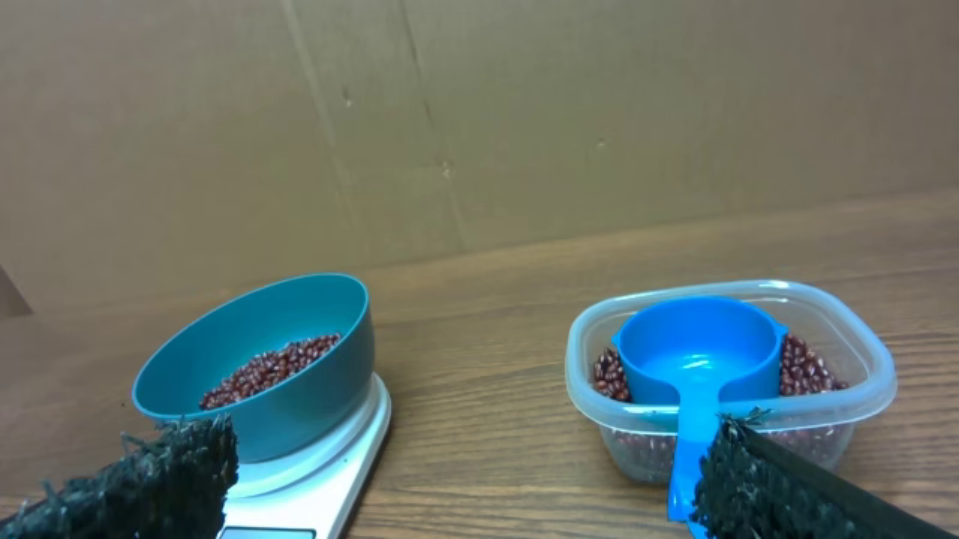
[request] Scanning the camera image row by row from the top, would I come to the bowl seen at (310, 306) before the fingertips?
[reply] Yes.
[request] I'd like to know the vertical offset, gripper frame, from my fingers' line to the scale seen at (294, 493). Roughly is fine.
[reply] Move 0.19 m down.
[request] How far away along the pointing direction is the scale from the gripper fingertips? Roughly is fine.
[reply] Approximately 0.15 m.
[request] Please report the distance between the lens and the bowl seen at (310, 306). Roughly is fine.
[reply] It's roughly 0.42 m from the lens.
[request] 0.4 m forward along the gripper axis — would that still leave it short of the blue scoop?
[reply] no
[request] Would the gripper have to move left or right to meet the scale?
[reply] Confirmed: left.
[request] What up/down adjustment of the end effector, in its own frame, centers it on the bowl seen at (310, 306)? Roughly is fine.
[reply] You'd move 0.13 m down.
